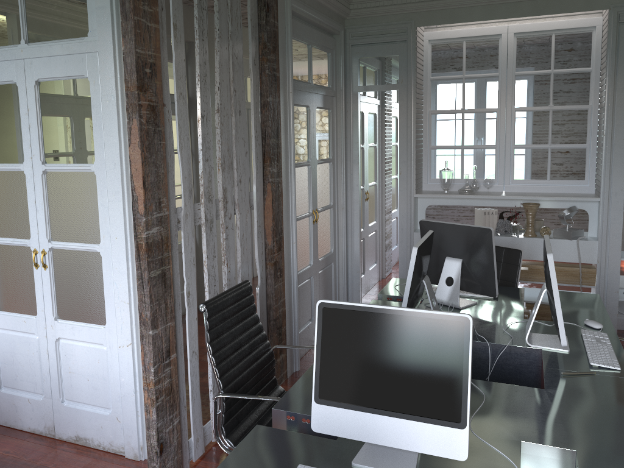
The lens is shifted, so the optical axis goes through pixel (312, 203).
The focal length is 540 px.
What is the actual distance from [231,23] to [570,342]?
2474 millimetres

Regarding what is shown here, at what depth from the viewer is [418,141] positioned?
488 cm

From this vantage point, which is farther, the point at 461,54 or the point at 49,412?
the point at 461,54

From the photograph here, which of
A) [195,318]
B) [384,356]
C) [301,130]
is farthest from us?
[301,130]

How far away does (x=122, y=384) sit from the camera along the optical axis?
291cm

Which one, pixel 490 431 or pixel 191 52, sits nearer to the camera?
pixel 490 431

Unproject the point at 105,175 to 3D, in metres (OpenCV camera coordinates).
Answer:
(-1.07, -0.15, 2.79)

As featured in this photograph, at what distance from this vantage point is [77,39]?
2759 mm

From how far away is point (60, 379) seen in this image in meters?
3.11

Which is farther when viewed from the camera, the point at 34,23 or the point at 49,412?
the point at 49,412

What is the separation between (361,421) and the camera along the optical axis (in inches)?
65.3

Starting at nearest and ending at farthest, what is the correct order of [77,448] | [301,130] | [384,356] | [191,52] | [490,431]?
1. [384,356]
2. [490,431]
3. [77,448]
4. [301,130]
5. [191,52]

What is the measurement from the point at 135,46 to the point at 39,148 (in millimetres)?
1039

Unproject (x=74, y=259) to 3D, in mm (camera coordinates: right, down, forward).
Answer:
(-1309, 308, 2968)

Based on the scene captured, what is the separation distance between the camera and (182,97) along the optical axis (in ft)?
8.87

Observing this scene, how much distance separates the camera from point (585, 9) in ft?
13.7

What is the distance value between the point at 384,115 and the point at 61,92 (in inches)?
163

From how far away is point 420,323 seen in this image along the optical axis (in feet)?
5.28

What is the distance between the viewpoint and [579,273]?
174 inches

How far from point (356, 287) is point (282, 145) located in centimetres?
198

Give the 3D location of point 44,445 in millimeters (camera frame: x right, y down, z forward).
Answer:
(-1544, 1395, 3110)

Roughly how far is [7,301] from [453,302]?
8.62 feet

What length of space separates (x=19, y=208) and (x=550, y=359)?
2.89m
